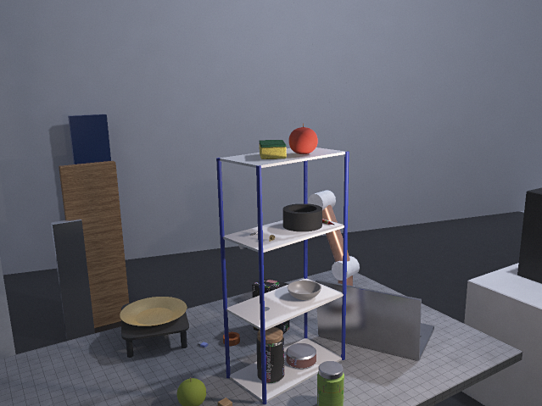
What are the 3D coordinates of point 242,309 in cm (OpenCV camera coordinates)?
(-7.4, 27.6, 129.7)

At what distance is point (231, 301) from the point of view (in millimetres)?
1815

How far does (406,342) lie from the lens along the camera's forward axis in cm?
140.1

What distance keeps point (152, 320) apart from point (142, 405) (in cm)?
31.5

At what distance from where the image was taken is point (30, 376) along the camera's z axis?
138.7 centimetres

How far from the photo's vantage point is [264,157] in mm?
1177

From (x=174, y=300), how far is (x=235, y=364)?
33.1 cm

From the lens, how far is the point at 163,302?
163.1 centimetres

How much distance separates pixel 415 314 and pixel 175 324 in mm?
699

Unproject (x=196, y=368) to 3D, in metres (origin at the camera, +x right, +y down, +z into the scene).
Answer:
(-0.207, 0.460, 1.404)

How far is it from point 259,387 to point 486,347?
689mm

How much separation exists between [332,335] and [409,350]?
0.236 m

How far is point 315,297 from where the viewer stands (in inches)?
53.55

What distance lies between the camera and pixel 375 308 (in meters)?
1.414

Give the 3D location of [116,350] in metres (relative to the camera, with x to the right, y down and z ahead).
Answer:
(-0.458, 0.439, 1.508)

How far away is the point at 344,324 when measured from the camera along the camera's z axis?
1395 mm

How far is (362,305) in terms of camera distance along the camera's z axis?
143.2 centimetres

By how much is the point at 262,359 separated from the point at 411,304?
43.9 centimetres
